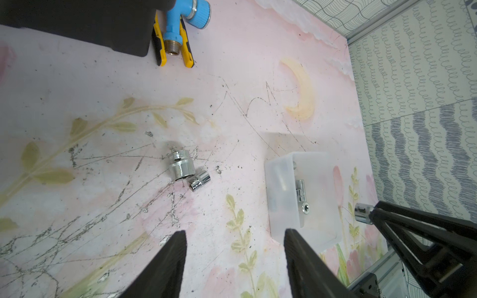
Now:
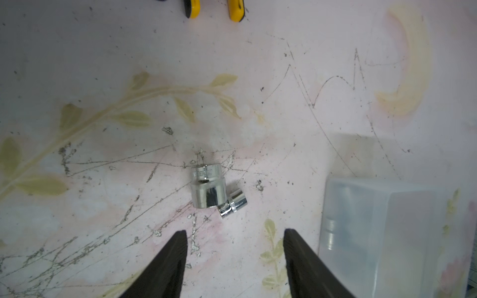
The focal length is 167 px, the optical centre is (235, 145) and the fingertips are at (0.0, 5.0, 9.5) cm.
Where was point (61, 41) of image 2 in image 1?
[74, 80]
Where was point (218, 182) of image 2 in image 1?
[187, 160]
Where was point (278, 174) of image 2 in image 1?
[230, 161]
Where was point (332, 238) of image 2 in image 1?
[274, 202]
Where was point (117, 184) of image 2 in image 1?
[113, 172]
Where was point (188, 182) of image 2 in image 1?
[166, 169]
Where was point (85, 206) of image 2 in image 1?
[87, 191]
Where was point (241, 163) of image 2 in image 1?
[203, 154]
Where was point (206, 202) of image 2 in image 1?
[180, 174]
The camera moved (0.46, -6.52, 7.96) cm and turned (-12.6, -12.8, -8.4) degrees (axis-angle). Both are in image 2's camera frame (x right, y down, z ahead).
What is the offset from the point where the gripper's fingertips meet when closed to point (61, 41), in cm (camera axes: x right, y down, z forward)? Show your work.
Match in image 1: (74, 80)
Lens distortion: small
Corrected for the turn = (74, 80) rotated by (12.6, 12.8, 8.4) degrees = (133, 29)
Disparity in x = 133 - 61 = 72 px
Pixels from centre = 133 - 235 = -102 px
Depth = (focal length * move right - pixels from centre * move ahead) / disparity = (167 * 0.46 - (-102) * 7.96) / 72 = (76.82 - (-811.92)) / 72 = 888.74 / 72 = 12.3 cm
Right of the camera ~ -12.8 cm
Down from the camera ~ -7.2 cm
Offset = (right, down, depth) - fingertips = (-12.8, -7.2, 12.3) - (0.0, 5.0, 9.5) = (-12.8, -12.2, 2.8) cm
Between the fingers? no
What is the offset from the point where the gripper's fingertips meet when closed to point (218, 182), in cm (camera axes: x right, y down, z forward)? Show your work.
Match in image 1: (187, 160)
Lens distortion: small
Corrected for the turn = (187, 160) rotated by (12.6, 12.8, 8.4) degrees = (226, 119)
Disparity in y = 119 - 182 = -63 px
Pixels from centre = 119 - 145 = -26 px
Depth = (focal length * move down - pixels from centre * move ahead) / disparity = (167 * (-6.52) - (-26) * 7.96) / (-63) = (-1088.84 - (-206.96)) / (-63) = -881.88 / (-63) = 14.0 cm
Right of the camera ~ -1.4 cm
Down from the camera ~ 2.9 cm
Offset = (right, down, depth) - fingertips = (-1.4, 2.9, 14.0) - (0.0, 5.0, 9.5) = (-1.4, -2.1, 4.5) cm
Between the fingers? no
